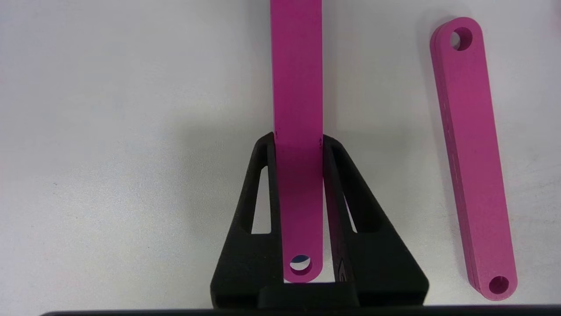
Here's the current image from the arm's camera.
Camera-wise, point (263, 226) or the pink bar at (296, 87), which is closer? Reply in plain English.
The pink bar at (296, 87) is closer to the camera.
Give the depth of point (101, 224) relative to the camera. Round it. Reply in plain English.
13 cm, roughly.
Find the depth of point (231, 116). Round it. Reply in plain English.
12 cm or so.
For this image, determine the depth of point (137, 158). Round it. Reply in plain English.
The camera is 13 cm from point (137, 158).
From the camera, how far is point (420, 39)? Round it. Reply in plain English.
It's about 12 cm away.
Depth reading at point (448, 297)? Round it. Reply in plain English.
I'd estimate 14 cm.
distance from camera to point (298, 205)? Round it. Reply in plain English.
Roughly 12 cm from the viewpoint.
